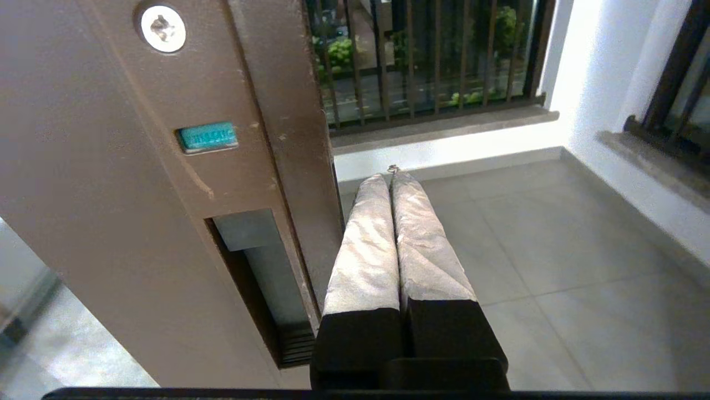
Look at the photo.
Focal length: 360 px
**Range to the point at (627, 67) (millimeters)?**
about 1415 millimeters

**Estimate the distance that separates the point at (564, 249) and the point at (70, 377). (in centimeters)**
about 192.0 centimeters

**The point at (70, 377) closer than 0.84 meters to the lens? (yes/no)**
no

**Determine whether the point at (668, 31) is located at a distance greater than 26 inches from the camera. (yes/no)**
yes

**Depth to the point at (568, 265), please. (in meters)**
about 1.375 meters

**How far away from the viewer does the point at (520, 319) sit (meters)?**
about 1.236 meters

